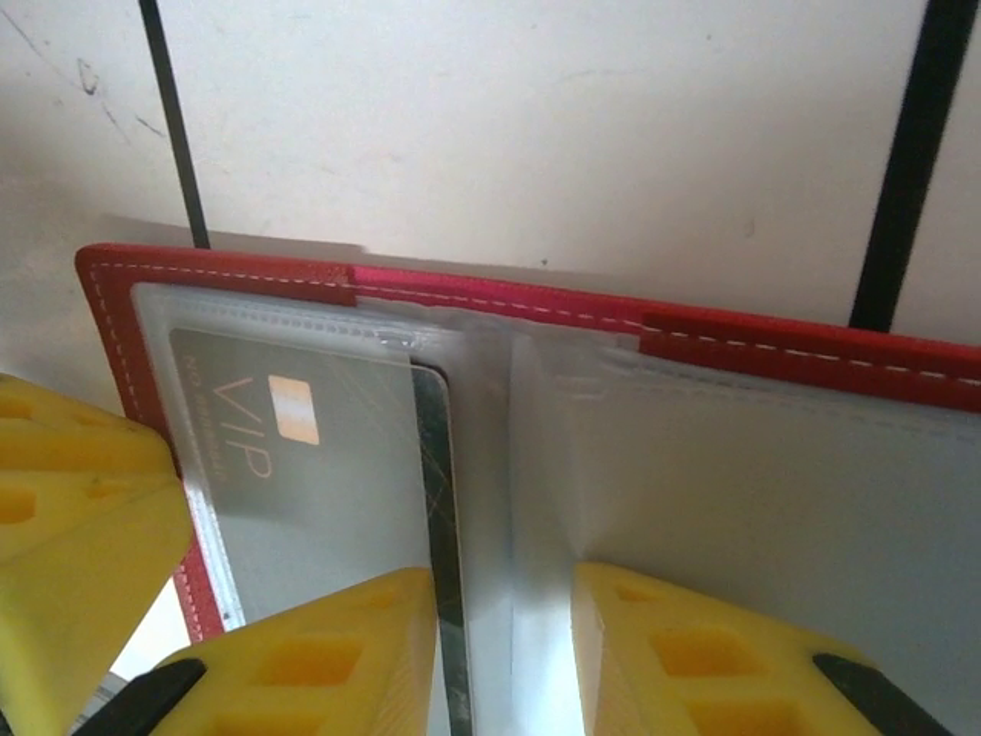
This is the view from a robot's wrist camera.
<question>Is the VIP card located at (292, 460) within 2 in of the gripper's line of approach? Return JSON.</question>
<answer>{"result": true}</answer>
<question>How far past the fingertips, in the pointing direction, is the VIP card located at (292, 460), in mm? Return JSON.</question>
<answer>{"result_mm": 16}</answer>
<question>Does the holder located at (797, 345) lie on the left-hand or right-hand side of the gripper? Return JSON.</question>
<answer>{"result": "right"}</answer>
